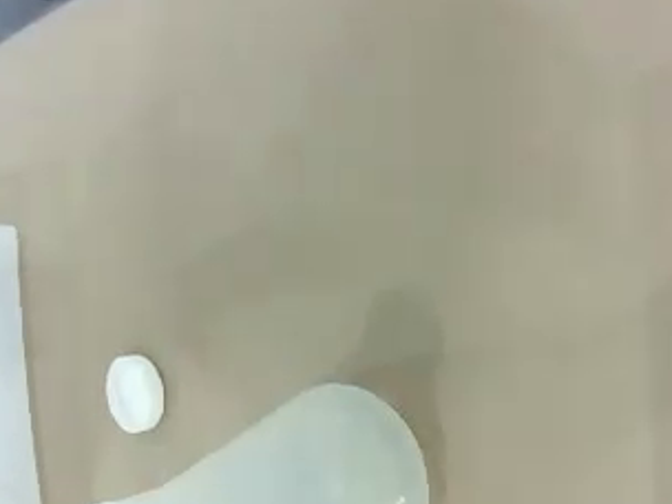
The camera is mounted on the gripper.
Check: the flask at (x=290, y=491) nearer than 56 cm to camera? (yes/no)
Yes
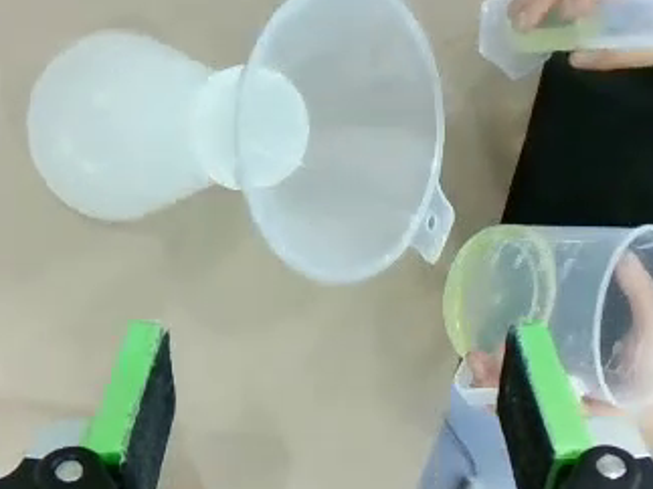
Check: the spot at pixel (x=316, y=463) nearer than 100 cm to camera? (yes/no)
Yes
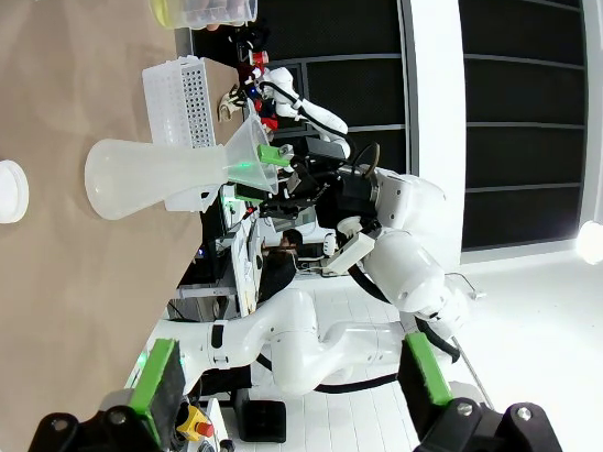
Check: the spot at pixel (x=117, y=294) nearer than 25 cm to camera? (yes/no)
No
